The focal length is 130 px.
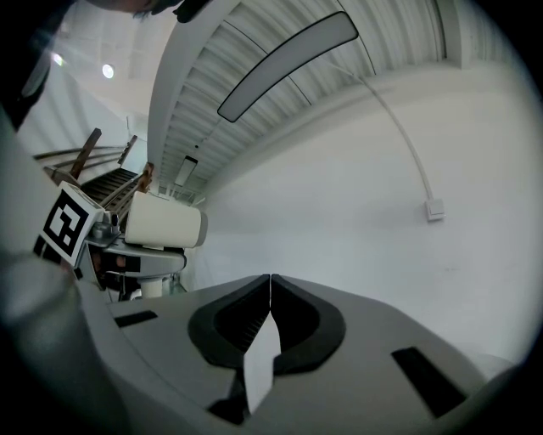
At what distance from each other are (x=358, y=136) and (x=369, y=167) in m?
0.241

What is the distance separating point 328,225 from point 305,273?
305 mm

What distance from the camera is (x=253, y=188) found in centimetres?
127.6

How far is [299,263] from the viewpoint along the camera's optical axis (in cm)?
72.7

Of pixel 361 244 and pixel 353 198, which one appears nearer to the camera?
pixel 361 244

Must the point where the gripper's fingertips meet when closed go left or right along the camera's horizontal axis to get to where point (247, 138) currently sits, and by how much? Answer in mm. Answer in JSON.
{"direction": "left", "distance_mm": 326}

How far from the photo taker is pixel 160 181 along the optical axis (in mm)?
2843

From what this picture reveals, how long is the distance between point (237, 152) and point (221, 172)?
0.535 meters

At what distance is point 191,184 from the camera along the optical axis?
294.1cm

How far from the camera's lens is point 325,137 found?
797mm

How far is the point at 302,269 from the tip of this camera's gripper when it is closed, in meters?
0.674

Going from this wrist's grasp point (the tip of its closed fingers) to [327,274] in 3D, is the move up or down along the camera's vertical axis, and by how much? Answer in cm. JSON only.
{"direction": "down", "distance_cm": 24.9}

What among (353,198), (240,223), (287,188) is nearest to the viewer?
(353,198)

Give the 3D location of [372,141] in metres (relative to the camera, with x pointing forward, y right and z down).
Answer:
(0.559, 0.566, -0.423)

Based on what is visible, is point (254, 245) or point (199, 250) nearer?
point (254, 245)

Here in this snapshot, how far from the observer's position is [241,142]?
5.312 feet

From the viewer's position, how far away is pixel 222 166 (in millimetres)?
2198

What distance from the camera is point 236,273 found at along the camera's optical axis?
3.714ft

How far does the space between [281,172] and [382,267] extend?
3.039ft

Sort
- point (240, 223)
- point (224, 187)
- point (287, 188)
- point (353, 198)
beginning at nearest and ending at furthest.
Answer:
point (353, 198) → point (287, 188) → point (240, 223) → point (224, 187)

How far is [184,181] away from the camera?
86.75 inches

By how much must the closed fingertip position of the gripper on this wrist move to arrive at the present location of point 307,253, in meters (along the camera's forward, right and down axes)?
(0.600, 0.209, 0.163)

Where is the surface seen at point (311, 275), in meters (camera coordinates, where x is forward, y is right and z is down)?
(0.653, 0.217, 0.328)

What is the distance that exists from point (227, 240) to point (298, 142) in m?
1.215

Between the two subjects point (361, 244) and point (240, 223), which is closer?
point (361, 244)

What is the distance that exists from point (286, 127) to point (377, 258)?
134.3cm

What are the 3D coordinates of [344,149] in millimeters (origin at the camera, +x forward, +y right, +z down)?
(679, 441, -406)
